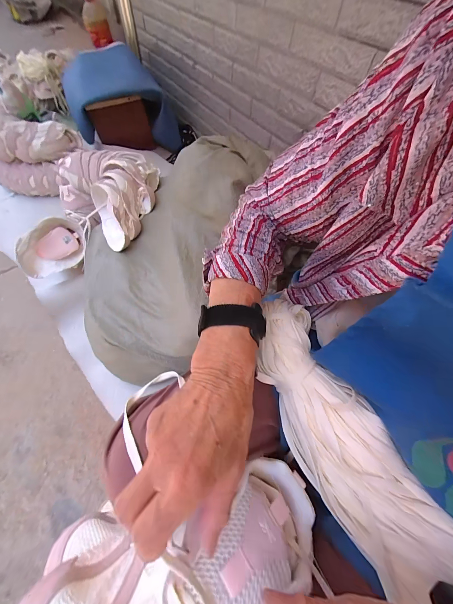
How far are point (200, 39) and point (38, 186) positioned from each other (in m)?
0.91

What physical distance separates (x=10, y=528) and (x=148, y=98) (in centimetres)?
153.1

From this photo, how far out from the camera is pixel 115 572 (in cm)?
20.3

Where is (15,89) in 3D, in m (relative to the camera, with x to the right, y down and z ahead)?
(-0.922, -0.930, 0.952)

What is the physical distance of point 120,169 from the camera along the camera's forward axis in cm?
66.1

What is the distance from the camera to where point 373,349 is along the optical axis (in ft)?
0.71

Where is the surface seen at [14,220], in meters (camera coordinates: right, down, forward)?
(-0.928, -0.358, 0.988)

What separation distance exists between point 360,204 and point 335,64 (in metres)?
0.64

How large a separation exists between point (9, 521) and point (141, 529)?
0.71 metres

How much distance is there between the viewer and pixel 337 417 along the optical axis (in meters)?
0.25

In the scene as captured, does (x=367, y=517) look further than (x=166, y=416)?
Yes

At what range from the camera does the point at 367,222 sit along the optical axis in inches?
7.56

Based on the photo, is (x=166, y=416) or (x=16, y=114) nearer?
(x=166, y=416)

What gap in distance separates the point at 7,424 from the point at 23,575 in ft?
1.04

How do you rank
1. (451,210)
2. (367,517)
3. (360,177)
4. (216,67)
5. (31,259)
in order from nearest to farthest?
(451,210)
(360,177)
(367,517)
(31,259)
(216,67)

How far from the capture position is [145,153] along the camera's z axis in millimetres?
1163

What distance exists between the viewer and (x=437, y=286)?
0.15m

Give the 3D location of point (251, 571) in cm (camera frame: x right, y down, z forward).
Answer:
(1.7, 19.8, 19.5)

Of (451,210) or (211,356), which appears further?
(211,356)

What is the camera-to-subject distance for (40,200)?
1052 millimetres

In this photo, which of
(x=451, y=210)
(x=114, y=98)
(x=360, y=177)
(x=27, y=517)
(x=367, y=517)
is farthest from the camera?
(x=114, y=98)

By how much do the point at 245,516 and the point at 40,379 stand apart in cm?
73.9

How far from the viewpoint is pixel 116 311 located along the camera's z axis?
57.9 cm
